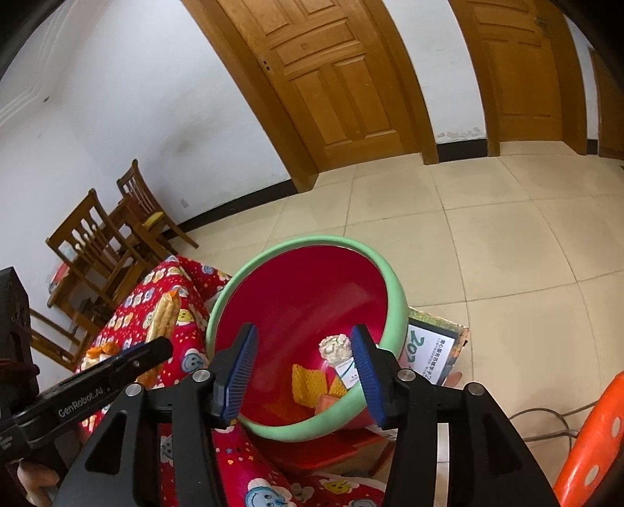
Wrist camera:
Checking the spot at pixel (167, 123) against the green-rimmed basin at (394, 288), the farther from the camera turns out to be the spot at pixel (167, 123).
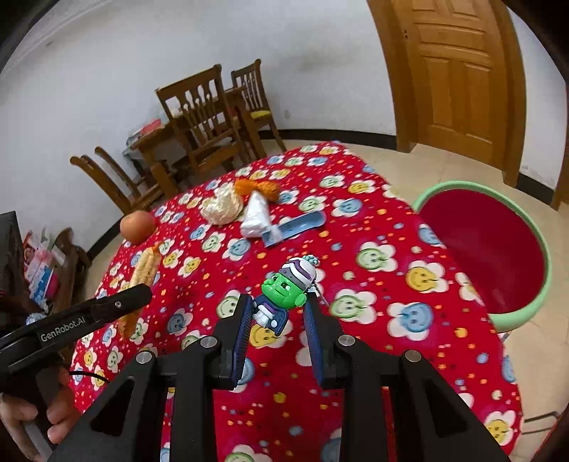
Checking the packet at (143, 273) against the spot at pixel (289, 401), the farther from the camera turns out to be the packet at (143, 273).
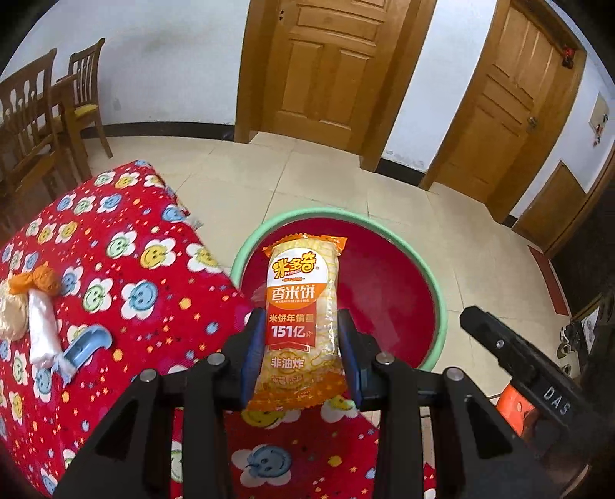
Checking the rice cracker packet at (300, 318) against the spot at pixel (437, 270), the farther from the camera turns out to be the spot at pixel (437, 270).
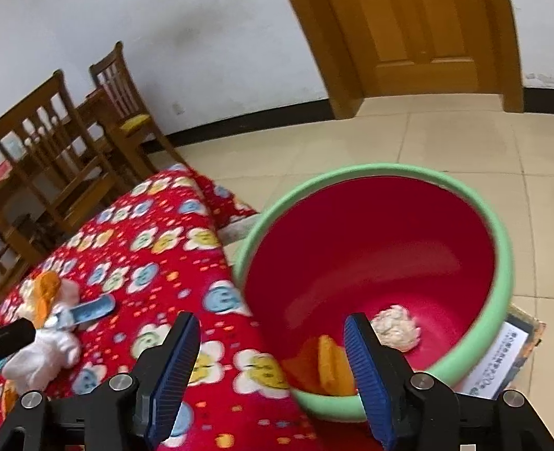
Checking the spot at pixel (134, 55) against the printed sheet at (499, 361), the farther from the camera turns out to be the spot at pixel (134, 55).
